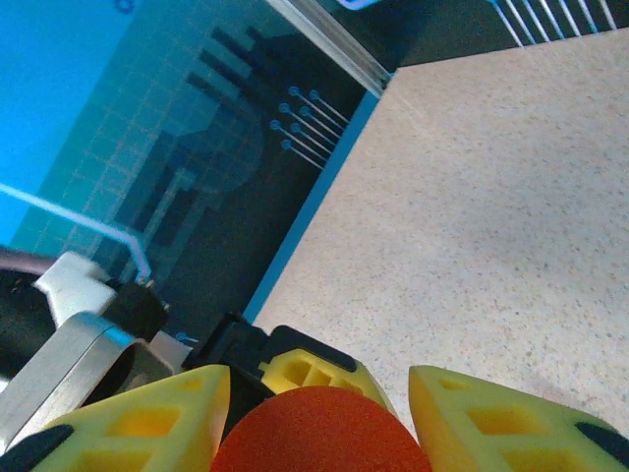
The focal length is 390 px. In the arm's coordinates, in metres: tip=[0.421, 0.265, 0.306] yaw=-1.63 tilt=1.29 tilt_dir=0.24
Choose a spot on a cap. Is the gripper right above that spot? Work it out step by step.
Cap: pixel (319, 433)
Spot straight below the gripper: (321, 382)
Gap right in the picture ≈ 0.006 m
Gap up in the picture ≈ -0.014 m
Picture right, in the arm's axes = (cos(yaw), sin(yaw)) = (cos(-1.63), sin(-1.63)) = (-0.059, -0.998)
Picture up, in the arm's axes = (-sin(yaw), cos(yaw)) = (0.998, -0.059)
Move = gap right · picture right + gap up · picture up = 0.006 · (-0.059, -0.998) + (-0.014) · (0.998, -0.059) = (-0.014, -0.005) m
Target = tip + move = (0.421, 0.265) + (-0.014, -0.005) = (0.407, 0.260) m
Length of the move = √((-0.014)² + (-0.005)²) = 0.015 m
Lined up (within 0.02 m)? 0.015 < 0.02, so yes
